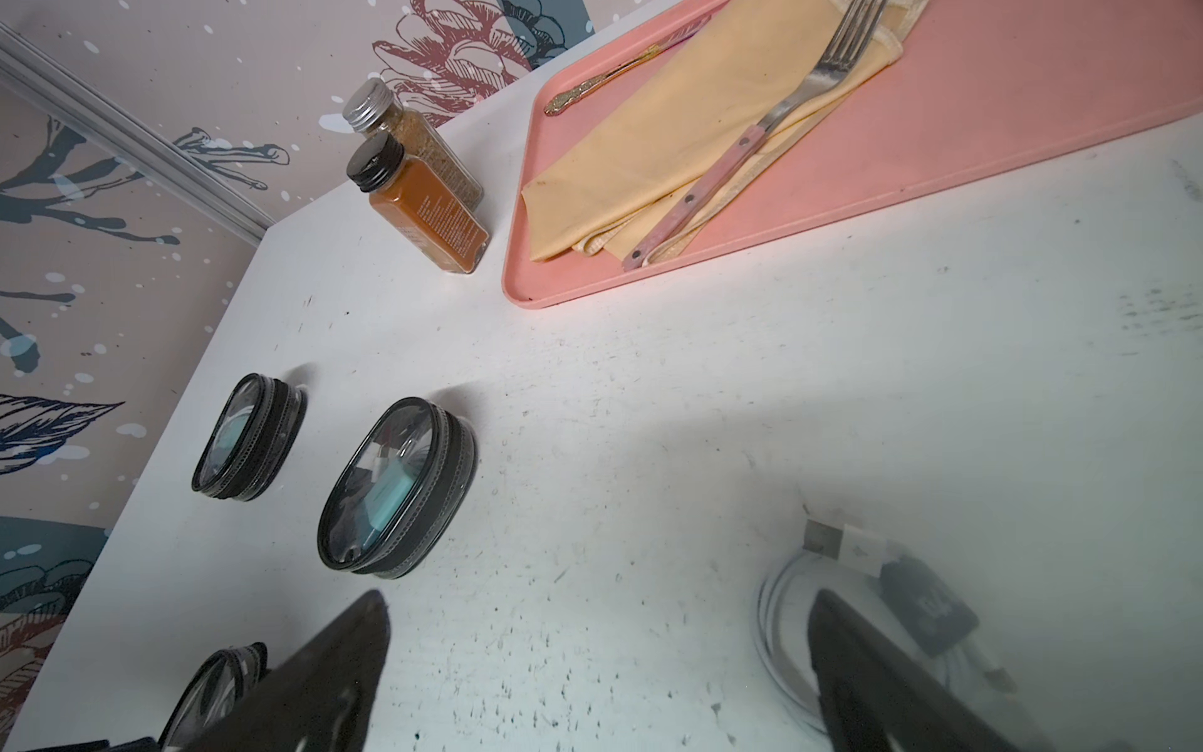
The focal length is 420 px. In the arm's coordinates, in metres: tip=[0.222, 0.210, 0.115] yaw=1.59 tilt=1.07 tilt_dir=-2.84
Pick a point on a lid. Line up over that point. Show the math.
Lid: at (378, 158)
Where the gripper would land: (713, 628)
Offset right in the image: about -0.169 m
Offset up in the image: about 0.259 m
Image right, in the arm's axes = (cos(yaw), sin(yaw)) = (cos(1.59), sin(1.59)) = (-0.019, 1.000)
Image up, in the arm's axes = (-sin(yaw), cos(yaw)) = (-1.000, -0.019)
Move = offset right * image right + offset up * image up = -0.169 * (-0.019, 1.000) + 0.259 * (-1.000, -0.019) = (-0.256, -0.174) m
Goal = tip + move = (0.222, 0.210) + (-0.256, -0.174) = (-0.034, 0.036) m
Length of the move = sqrt((-0.256)^2 + (-0.174)^2) = 0.310 m
Lined up to begin with (within 0.02 m)? 0.310 >= 0.02, so no
